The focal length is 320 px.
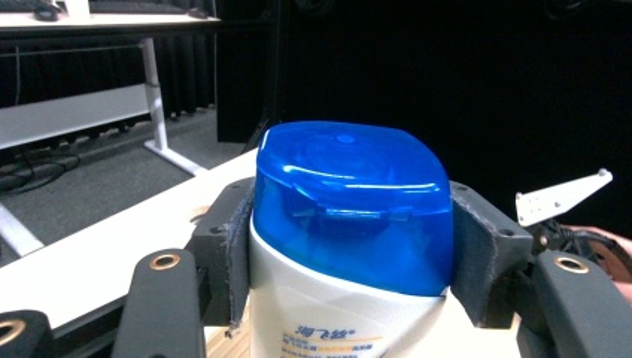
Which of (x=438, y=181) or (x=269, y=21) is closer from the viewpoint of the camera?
(x=438, y=181)

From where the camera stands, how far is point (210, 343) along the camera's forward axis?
0.293m

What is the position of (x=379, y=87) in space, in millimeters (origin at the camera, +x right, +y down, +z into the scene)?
(240, -349, 1228)

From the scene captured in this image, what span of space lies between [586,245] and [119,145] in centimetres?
204.0

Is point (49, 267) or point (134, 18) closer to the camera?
point (49, 267)

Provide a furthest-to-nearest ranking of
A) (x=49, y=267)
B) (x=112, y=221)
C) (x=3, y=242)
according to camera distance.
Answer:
(x=3, y=242) > (x=112, y=221) > (x=49, y=267)

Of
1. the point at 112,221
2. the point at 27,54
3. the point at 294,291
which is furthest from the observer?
the point at 27,54

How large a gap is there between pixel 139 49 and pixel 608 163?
214.4cm

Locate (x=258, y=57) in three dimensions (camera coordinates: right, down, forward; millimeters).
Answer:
(-267, -565, 1499)

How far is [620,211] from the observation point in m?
0.946

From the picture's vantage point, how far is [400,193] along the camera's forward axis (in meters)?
0.071

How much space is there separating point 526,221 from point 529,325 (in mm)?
295

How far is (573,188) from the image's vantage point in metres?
0.317

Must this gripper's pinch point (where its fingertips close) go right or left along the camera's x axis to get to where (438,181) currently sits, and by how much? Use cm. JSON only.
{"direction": "right", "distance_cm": 1.9}

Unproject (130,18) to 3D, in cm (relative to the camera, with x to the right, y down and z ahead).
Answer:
(-67.0, -57.9, 115.7)

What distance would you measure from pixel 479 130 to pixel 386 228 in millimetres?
1159

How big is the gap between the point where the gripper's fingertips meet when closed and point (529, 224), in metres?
0.283

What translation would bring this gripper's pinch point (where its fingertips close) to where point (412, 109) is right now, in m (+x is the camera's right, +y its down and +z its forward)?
(0.343, -0.263, 1.075)

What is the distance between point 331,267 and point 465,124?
3.827 feet

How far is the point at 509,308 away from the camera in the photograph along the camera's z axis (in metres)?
0.074

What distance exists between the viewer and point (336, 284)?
73 millimetres

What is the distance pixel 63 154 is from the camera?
166.9 centimetres

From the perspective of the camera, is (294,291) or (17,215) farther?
(17,215)

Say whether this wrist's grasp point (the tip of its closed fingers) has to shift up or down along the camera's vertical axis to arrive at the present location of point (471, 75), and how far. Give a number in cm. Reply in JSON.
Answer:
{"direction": "up", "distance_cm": 34.7}

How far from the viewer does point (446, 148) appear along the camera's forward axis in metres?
1.163

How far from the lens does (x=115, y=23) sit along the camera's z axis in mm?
960

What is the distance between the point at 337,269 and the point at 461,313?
1.142ft
